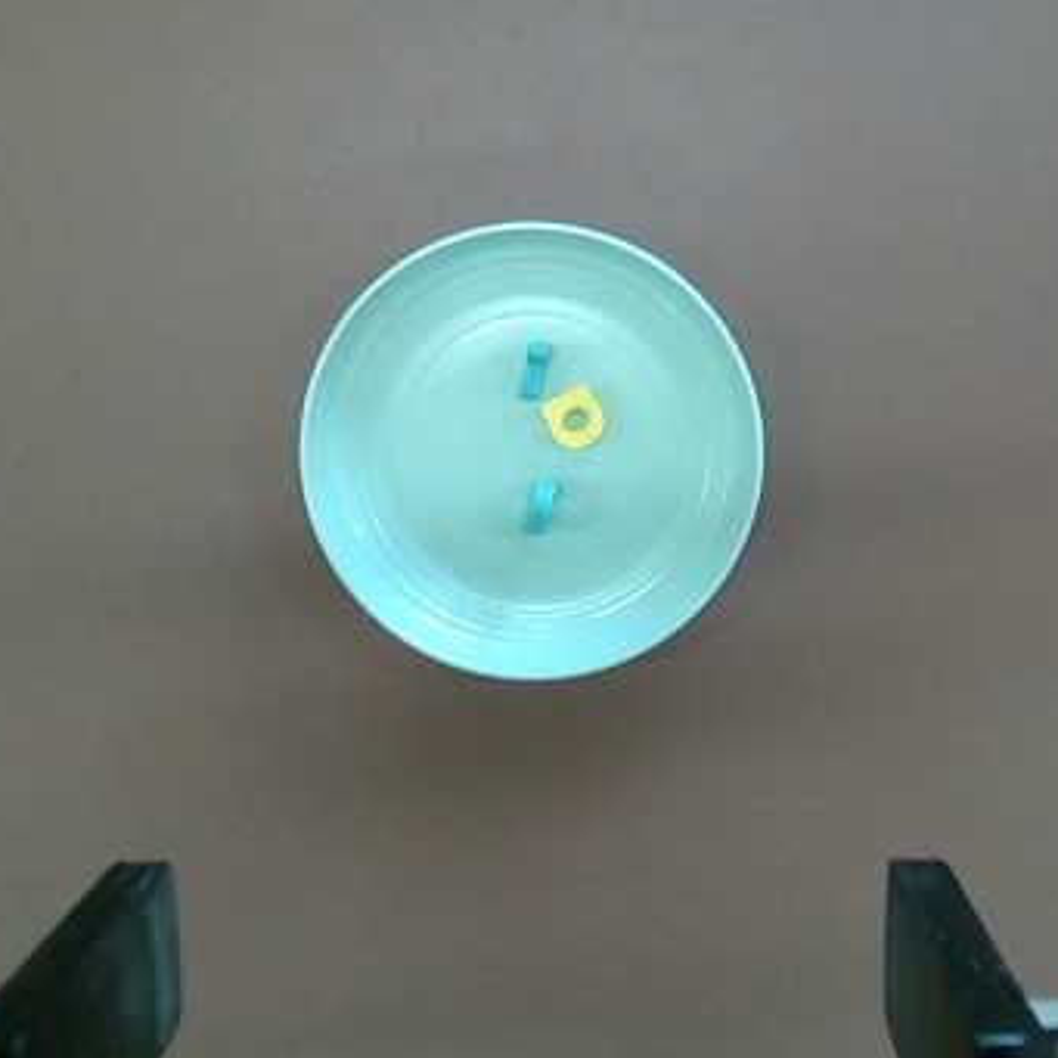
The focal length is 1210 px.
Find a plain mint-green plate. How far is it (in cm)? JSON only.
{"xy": [426, 451], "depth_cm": 53.3}
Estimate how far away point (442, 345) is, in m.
0.527
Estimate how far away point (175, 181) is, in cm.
51.9
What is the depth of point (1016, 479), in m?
0.549
